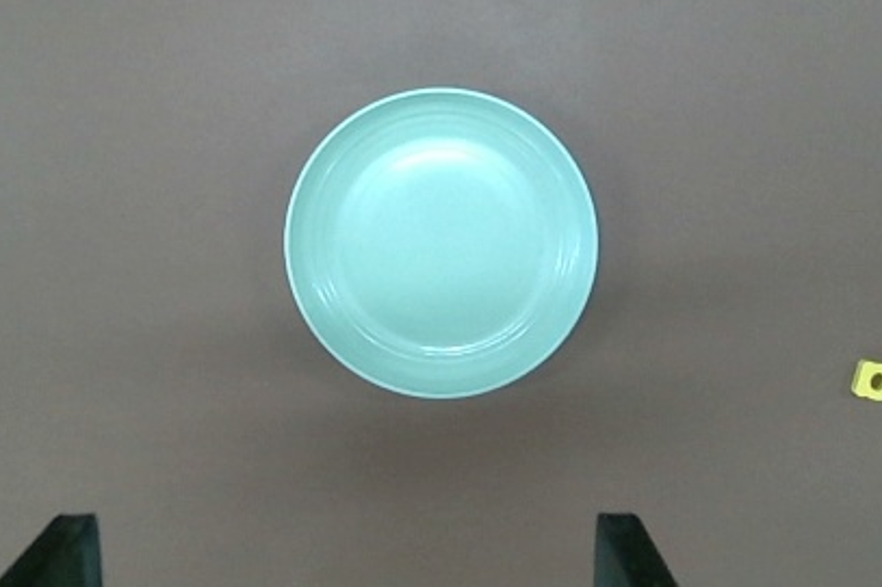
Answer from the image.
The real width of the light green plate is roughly 19.5 cm.
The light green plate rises 2.3 cm from the tabletop.
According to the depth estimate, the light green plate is 54.4 cm from the camera.
